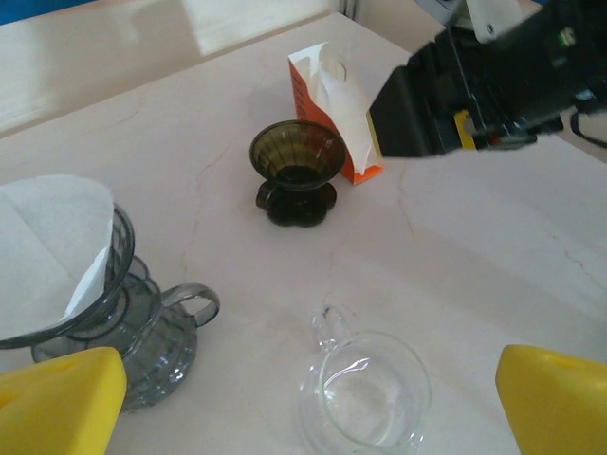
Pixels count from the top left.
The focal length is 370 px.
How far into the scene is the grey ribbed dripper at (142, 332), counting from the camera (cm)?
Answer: 27.4cm
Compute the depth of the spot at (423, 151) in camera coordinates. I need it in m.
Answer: 0.228m
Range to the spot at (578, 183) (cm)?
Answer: 50.6cm
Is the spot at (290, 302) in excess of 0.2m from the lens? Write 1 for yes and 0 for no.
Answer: 1
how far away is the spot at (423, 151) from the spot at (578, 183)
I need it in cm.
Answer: 41.1cm
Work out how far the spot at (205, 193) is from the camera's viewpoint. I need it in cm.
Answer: 47.7cm
